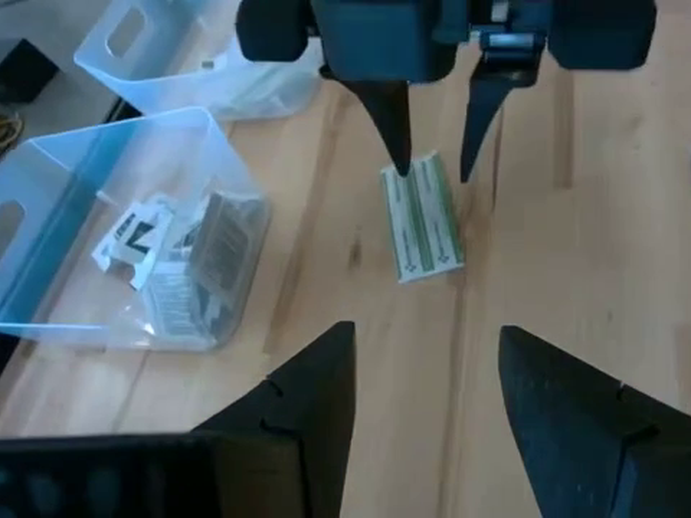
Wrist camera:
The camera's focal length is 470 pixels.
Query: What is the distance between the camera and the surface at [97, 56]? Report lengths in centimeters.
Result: Roughly 41.9cm from the viewpoint.
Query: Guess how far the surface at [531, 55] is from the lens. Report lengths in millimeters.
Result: 198mm.
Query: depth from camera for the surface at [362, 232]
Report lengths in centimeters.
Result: Approximately 29.9cm.
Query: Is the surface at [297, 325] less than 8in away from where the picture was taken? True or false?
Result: false
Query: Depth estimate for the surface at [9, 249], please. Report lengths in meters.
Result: The camera is 0.364m from the surface at [9, 249].
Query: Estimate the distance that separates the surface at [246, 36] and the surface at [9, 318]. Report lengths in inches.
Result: About 11.3in.
